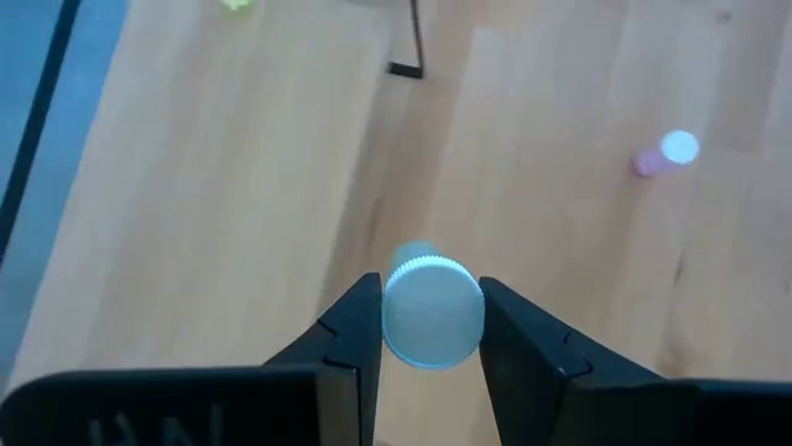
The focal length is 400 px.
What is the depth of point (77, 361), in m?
0.270
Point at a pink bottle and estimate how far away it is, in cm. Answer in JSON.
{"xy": [661, 159], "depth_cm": 32.7}
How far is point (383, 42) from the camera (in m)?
0.264
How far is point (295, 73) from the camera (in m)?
0.270
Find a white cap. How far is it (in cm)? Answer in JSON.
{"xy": [433, 301], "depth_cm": 9.2}
